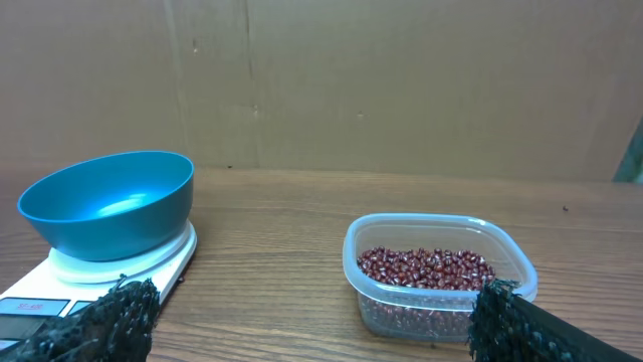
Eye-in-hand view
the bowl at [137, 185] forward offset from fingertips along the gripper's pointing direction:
315 millimeters
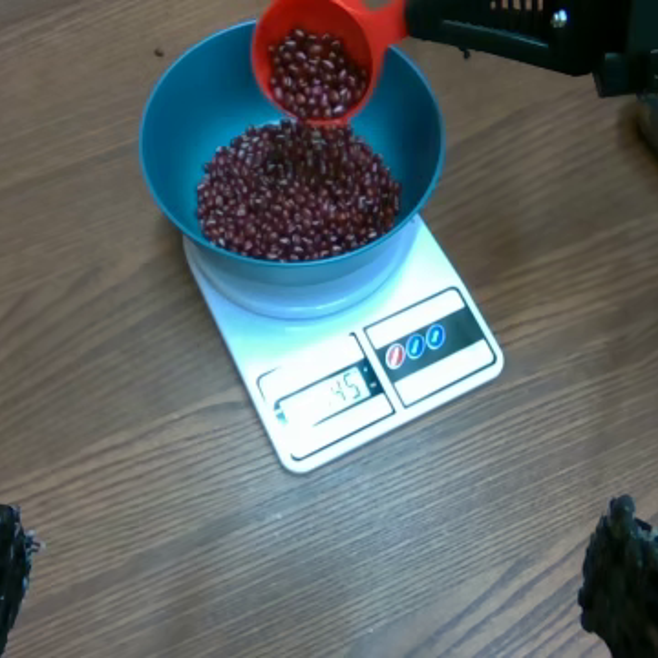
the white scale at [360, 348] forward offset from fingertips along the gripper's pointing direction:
254 millimeters
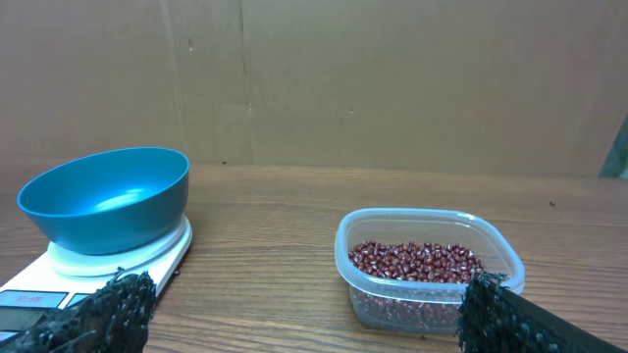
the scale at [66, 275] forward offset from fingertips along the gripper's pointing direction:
176 millimeters
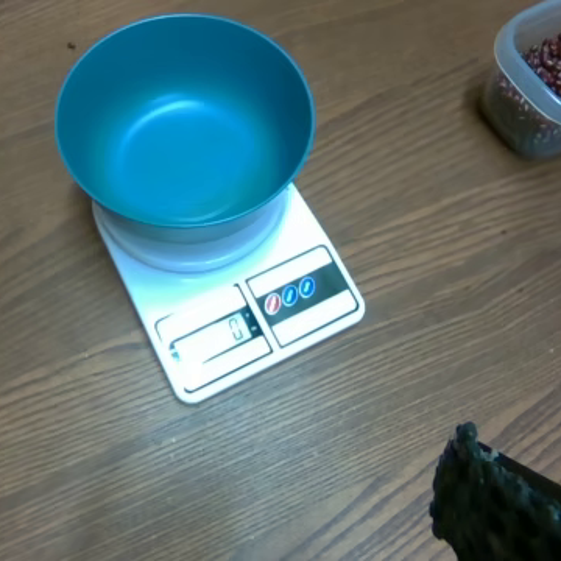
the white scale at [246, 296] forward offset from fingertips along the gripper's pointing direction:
253 millimeters
